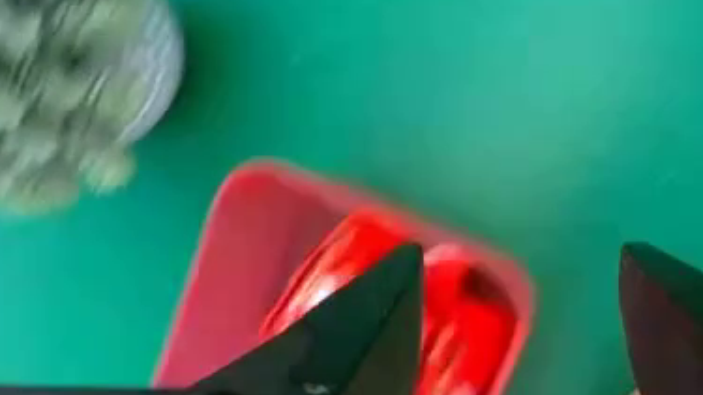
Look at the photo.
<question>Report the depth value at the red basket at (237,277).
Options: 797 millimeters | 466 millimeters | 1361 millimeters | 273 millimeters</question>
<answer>273 millimeters</answer>
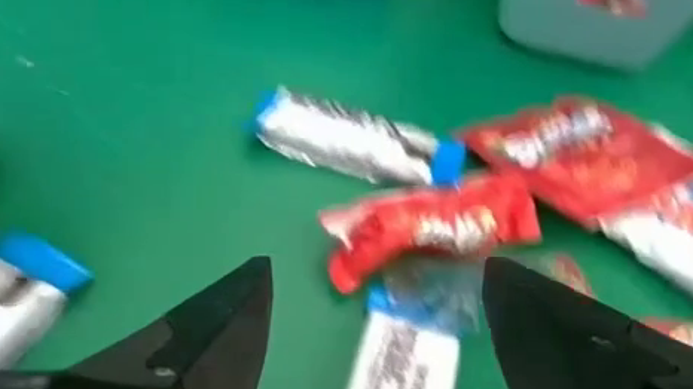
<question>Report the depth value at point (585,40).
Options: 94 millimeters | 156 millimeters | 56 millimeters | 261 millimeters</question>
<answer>261 millimeters</answer>
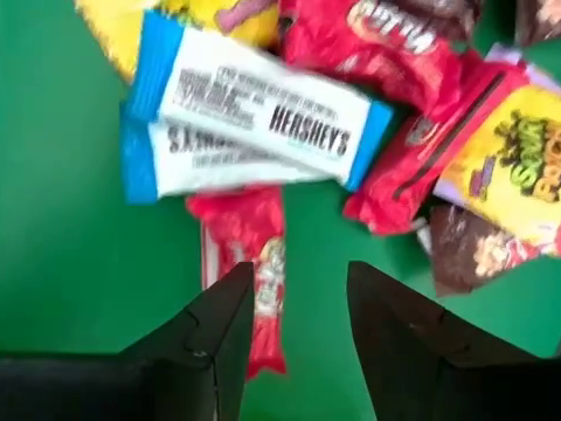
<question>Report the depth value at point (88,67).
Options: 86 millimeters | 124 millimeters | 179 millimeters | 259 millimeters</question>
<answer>124 millimeters</answer>
